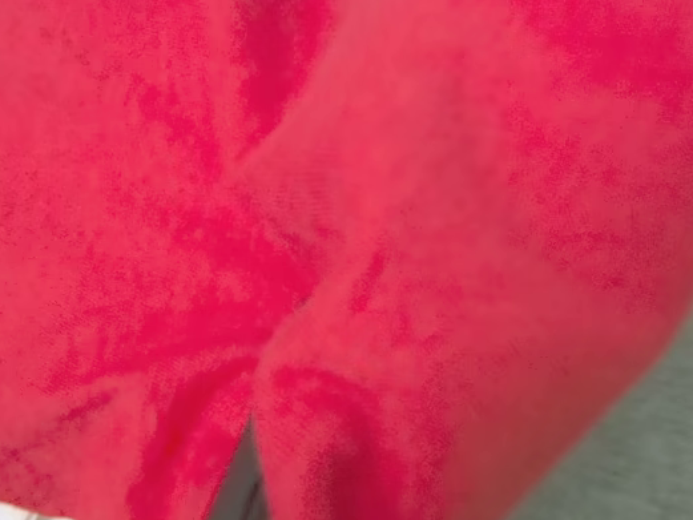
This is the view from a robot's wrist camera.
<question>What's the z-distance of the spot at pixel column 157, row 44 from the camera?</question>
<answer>~5.4 inches</answer>
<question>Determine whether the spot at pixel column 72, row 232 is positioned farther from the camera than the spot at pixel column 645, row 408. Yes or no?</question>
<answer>yes</answer>
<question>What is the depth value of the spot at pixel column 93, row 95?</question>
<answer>~5.7 inches</answer>
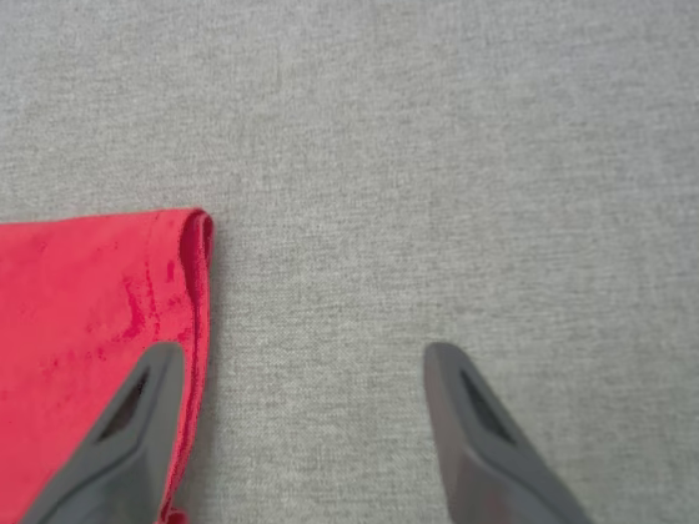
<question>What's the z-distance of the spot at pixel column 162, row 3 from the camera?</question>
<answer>~10.6 inches</answer>
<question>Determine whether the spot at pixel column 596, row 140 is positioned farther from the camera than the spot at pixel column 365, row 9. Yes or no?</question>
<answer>no</answer>
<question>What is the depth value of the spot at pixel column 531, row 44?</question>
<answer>~9.0 inches</answer>
